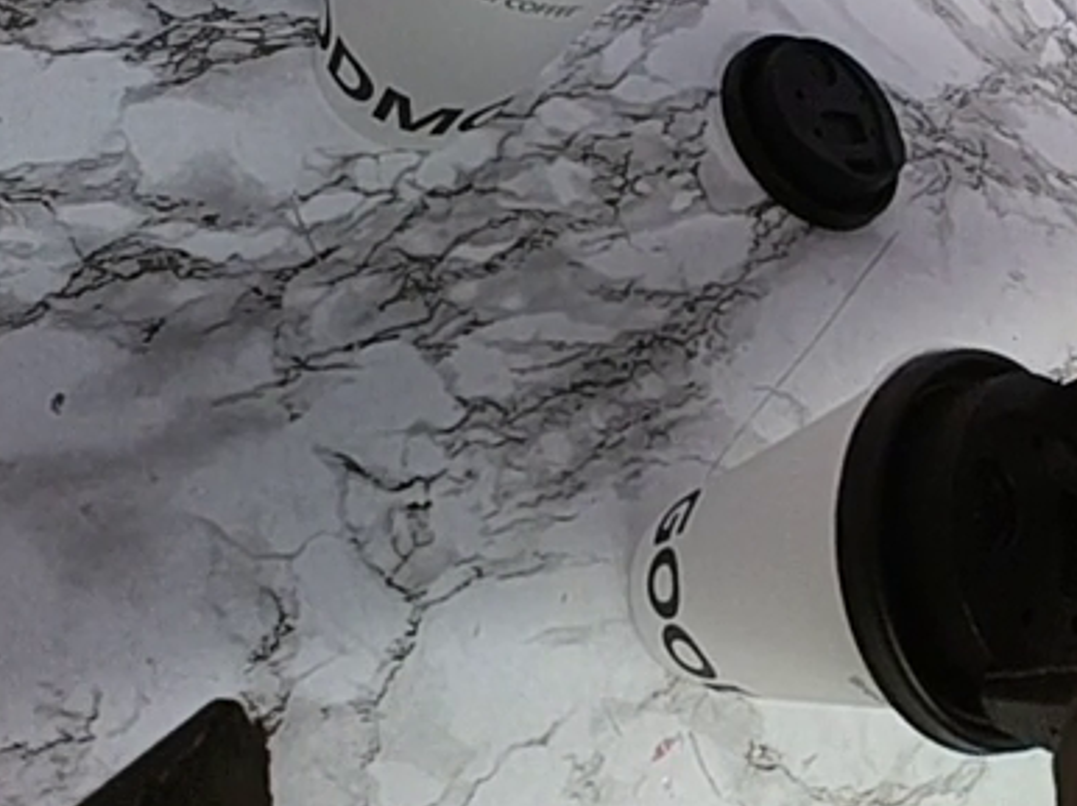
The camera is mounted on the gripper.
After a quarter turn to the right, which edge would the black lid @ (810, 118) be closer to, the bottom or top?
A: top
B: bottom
B: bottom
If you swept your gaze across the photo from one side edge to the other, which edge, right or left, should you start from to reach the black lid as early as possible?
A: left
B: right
B: right
